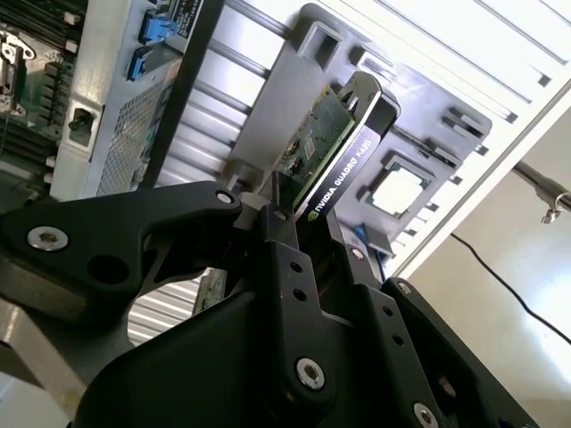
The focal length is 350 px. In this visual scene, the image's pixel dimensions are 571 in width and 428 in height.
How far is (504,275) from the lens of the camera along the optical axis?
1.571 m

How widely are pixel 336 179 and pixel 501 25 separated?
29.2 cm

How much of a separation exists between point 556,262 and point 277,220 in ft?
6.197

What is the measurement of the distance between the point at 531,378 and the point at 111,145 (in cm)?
249.6

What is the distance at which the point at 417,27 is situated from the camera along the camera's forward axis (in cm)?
30.9

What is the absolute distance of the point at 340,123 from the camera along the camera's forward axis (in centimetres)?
12.7

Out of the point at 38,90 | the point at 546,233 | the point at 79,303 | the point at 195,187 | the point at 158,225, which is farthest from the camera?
the point at 546,233

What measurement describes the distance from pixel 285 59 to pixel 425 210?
0.229 meters

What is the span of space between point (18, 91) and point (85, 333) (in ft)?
1.141

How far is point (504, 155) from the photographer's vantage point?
1.218ft

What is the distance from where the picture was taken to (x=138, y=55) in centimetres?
18.6

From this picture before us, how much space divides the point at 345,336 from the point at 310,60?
288 millimetres

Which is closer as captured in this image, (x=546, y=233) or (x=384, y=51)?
(x=384, y=51)

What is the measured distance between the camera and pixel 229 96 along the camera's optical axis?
0.341 meters

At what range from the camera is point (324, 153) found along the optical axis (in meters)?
0.129

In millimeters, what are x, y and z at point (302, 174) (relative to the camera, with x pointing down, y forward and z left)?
(-15, 139, -7)

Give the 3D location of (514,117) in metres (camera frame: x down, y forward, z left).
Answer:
(-0.096, 0.349, -0.230)

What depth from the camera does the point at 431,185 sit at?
371 mm

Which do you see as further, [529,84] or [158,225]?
[529,84]

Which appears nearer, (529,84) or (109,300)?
(109,300)

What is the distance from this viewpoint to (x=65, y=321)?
0.064 m

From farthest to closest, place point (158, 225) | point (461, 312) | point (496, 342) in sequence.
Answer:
point (496, 342), point (461, 312), point (158, 225)

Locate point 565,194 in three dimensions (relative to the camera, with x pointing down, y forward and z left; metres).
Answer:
(-0.025, 0.482, -0.388)
